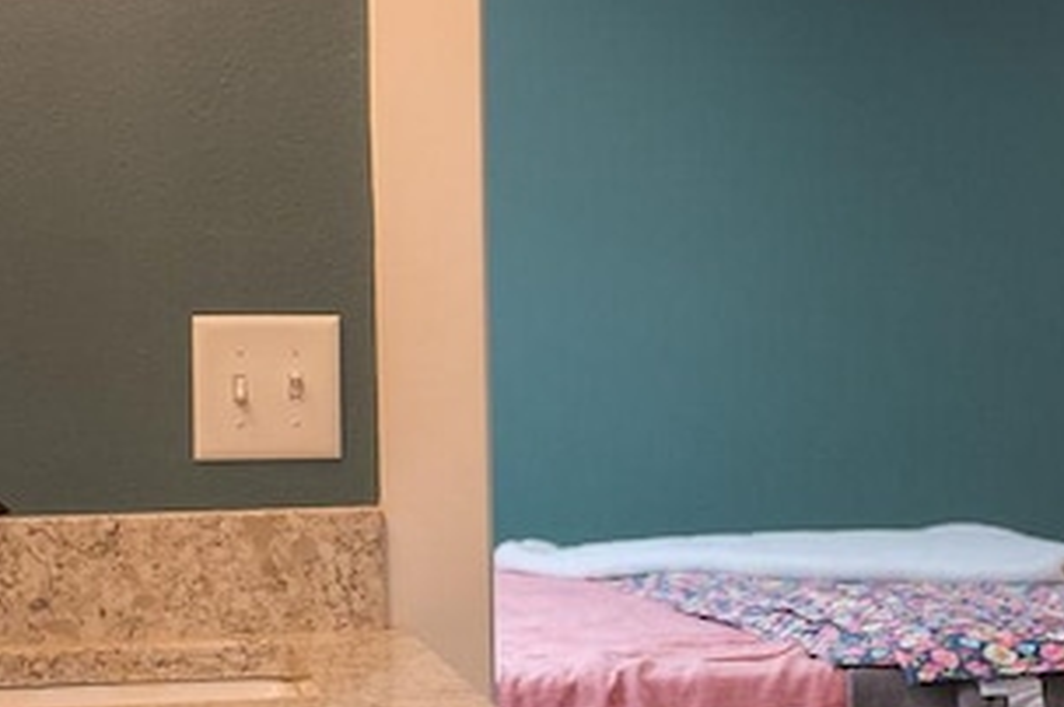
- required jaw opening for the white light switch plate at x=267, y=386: 12 cm.
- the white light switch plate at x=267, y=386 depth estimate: 261 cm.
